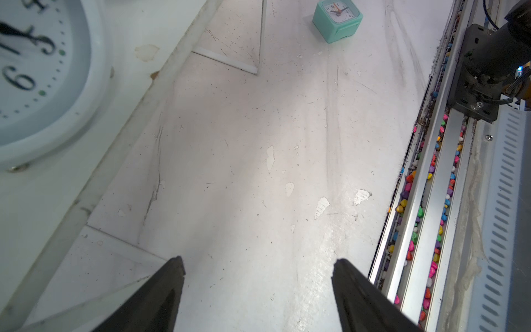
[INFO] tool tip to the mint green clock along axis: 32.4cm.
[INFO] the mint green clock left-right relation to gripper: Right.
